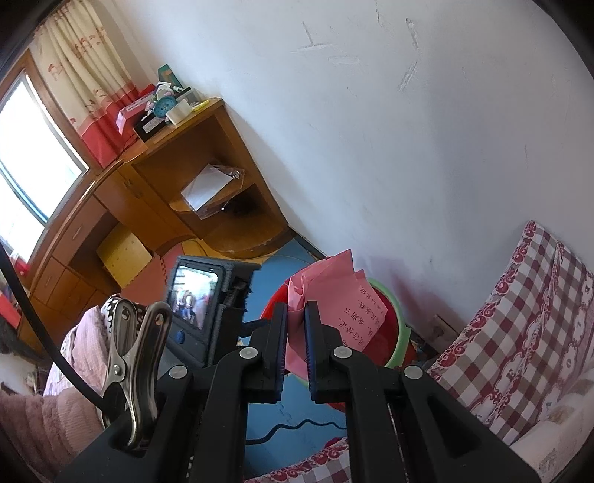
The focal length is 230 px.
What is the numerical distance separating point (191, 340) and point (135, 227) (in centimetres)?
154.8

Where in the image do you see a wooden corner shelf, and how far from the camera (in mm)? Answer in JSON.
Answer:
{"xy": [247, 234], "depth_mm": 1215}

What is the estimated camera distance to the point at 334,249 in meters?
0.802

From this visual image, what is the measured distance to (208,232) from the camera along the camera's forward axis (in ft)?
4.369

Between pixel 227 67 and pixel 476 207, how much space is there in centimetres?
59.2

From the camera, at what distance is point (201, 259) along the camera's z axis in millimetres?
185

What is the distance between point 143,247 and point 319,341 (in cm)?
195.4

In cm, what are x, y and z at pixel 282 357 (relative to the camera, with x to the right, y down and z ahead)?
(-0.6, 4.2, 8.1)

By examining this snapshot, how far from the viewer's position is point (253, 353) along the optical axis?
0.253 feet

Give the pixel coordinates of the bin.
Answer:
(395, 346)

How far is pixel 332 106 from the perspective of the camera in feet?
0.976

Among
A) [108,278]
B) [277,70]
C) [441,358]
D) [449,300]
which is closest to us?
[441,358]

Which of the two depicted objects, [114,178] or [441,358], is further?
[114,178]

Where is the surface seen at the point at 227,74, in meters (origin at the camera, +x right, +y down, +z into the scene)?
(-0.185, -0.452, 0.443)

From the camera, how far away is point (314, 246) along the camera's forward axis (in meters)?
0.997

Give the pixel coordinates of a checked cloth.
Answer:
(519, 316)

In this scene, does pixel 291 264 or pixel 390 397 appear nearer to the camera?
pixel 390 397

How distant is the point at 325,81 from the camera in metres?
0.263

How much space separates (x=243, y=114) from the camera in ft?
1.860

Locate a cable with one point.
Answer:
(297, 427)

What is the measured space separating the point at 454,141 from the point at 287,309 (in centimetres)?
23.4
